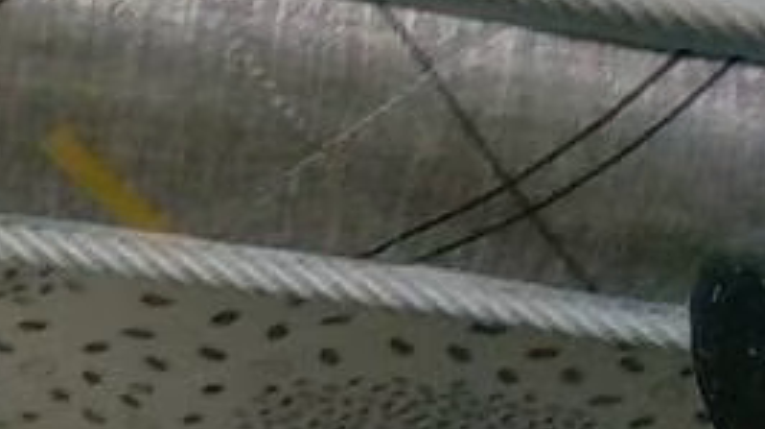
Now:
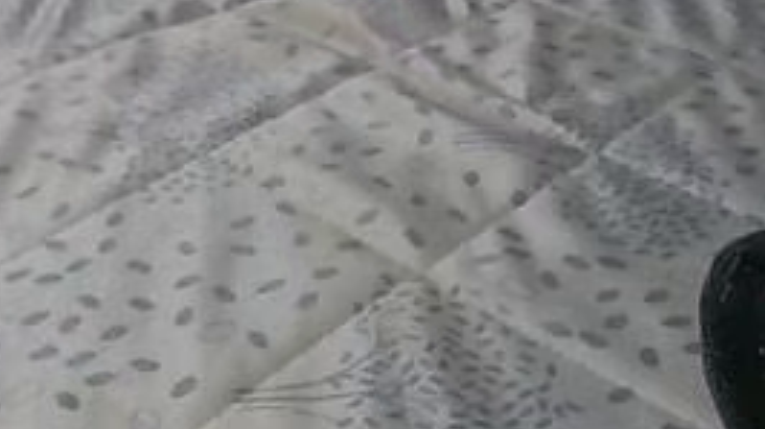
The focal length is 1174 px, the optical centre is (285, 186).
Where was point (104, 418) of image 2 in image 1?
out of view
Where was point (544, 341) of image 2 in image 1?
out of view
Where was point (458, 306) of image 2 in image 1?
out of view
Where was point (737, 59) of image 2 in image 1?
out of view
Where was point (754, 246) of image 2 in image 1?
on the gripper
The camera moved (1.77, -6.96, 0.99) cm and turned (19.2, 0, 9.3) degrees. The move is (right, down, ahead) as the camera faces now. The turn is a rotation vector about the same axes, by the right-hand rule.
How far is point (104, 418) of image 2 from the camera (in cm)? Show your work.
Match in image 1: out of view, so can't triangulate
Depth: about 30.5 cm
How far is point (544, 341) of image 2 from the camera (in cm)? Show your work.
Match in image 1: out of view, so can't triangulate
Depth: about 32.8 cm
